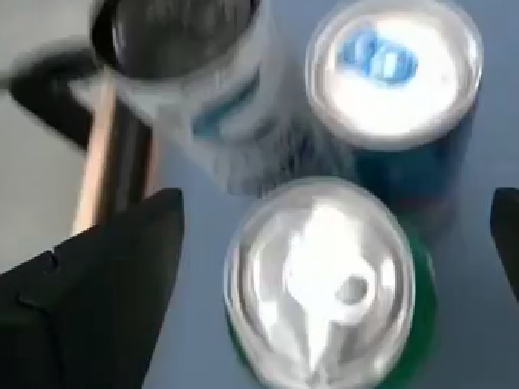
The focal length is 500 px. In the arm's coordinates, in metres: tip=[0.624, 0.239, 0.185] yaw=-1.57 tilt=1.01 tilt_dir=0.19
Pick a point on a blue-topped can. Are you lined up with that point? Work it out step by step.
Blue-topped can: at (394, 74)
Spot straight below the gripper: (363, 259)
Offset right in the image: about 0.016 m
Offset up in the image: about 0.046 m
Image right, in the arm's axes = (cos(yaw), sin(yaw)) = (cos(-1.57), sin(-1.57)) = (0.001, -1.000)
Image up, in the arm's axes = (-sin(yaw), cos(yaw)) = (1.000, 0.001)
Move = offset right * image right + offset up * image up = 0.016 * (0.001, -1.000) + 0.046 * (1.000, 0.001) = (0.046, -0.016) m
Target = tip + move = (0.624, 0.239) + (0.046, -0.016) = (0.670, 0.223) m
Length of the move = sqrt(0.046^2 + (-0.016)^2) = 0.049 m
Lined up (within 0.02 m)? 0.049 >= 0.02, so no
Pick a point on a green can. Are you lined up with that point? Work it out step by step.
Green can: at (325, 281)
Spot straight below the gripper: (363, 259)
Offset right in the image: about -0.011 m
Offset up in the image: about -0.005 m
Image right, in the arm's axes = (cos(yaw), sin(yaw)) = (cos(-1.57), sin(-1.57)) = (0.001, -1.000)
Image up, in the arm's axes = (-sin(yaw), cos(yaw)) = (1.000, 0.001)
Move = offset right * image right + offset up * image up = -0.011 * (0.001, -1.000) + (-0.005) * (1.000, 0.001) = (-0.005, 0.011) m
Target = tip + move = (0.624, 0.239) + (-0.005, 0.011) = (0.619, 0.250) m
Length of the move = sqrt((-0.005)^2 + 0.011^2) = 0.012 m
Lined up (within 0.02 m)? 0.012 < 0.02, so yes
